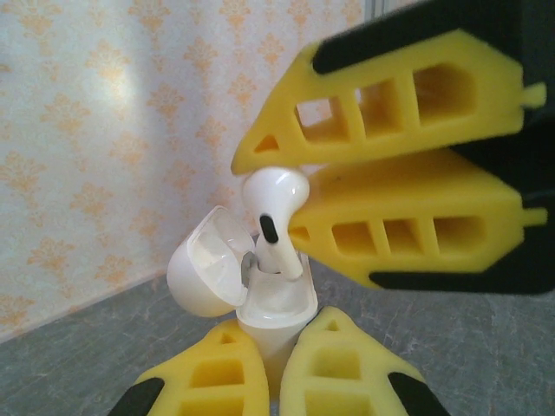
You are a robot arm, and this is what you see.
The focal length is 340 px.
is the seated earbud down or up from the lid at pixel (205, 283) in the frame
Answer:
Up.
Hey, can you tell me if the lid is narrower than 9mm?
Answer:
No.
